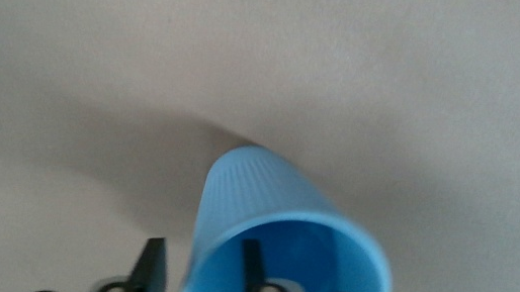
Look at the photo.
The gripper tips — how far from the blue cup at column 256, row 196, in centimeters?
The gap is 4.4 centimeters.
